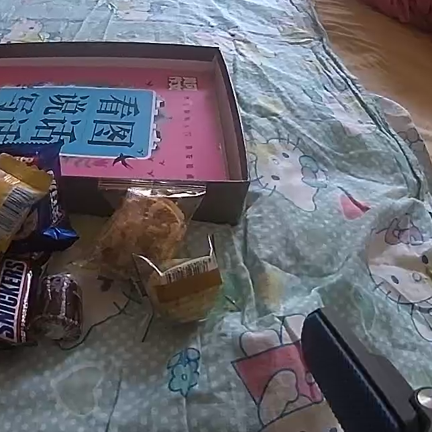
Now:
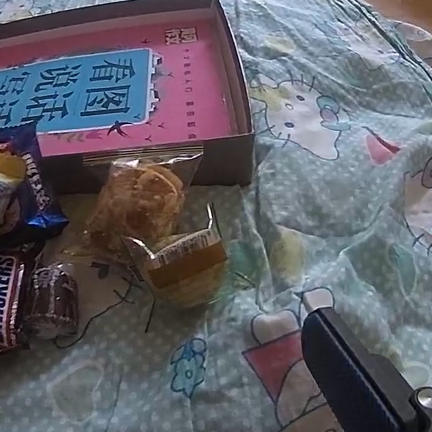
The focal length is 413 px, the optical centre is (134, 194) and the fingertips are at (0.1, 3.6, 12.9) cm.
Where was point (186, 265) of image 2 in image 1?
[188, 284]
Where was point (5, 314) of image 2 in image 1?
[17, 312]
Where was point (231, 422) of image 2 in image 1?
[220, 420]
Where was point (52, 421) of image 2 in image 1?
[55, 413]
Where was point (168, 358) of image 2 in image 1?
[165, 364]
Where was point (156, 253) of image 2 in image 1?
[164, 271]
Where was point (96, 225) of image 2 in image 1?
[108, 243]
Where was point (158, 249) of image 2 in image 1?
[165, 268]
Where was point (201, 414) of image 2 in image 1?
[194, 412]
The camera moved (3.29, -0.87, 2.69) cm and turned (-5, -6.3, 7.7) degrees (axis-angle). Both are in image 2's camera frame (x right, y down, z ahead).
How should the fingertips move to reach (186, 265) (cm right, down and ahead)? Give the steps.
Match in image 1: (188, 284)
Lens distortion: small
With the camera's turn undone = (188, 284) rotated by (5, 6.3, -7.7) degrees = (243, 237)
Shift in x = 243 - 186 = 57 px
Pixels from centre = 243 - 134 = 109 px
Depth = (focal length × move right - pixels from centre × move ahead) / shift = (413 × 3.29 - 109 × 2.69) / 57 = (1358.77 - 293.21) / 57 = 1065.56 / 57 = 18.7 cm
Right of the camera = (x - centre x) × depth / focal length = (186 - 134) × 18.7 / 413 = 2.4 cm
Down from the camera = (y - centre y) × depth / focal length = (265 - 194) × 18.7 / 413 = 3.2 cm
From the fingertips = (right, down, depth) - fingertips = (2.4, 3.2, 18.7) - (0.1, 3.6, 12.9) = (2.3, -0.4, 5.8) cm
Between the fingers? no
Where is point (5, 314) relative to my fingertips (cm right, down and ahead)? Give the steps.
Match in image 1: (17, 312)
Lens distortion: large, but it has little effect on this depth
With the camera's turn undone = (17, 312) rotated by (5, 6.3, -7.7) degrees = (80, 283)
Shift in x = 80 - 5 = 75 px
Pixels from centre = 80 - 134 = -54 px
Depth = (focal length × move right - pixels from centre × move ahead) / shift = (413 × 3.29 - (-54) × 2.69) / 75 = (1358.77 - (-145.26)) / 75 = 1504.03 / 75 = 20.1 cm
Right of the camera ≈ -6.6 cm
Down from the camera ≈ 6.2 cm
From the fingertips = (right, down, depth) - fingertips = (-6.6, 6.2, 20.1) - (0.1, 3.6, 12.9) = (-6.7, 2.6, 7.2) cm
Between the fingers? no
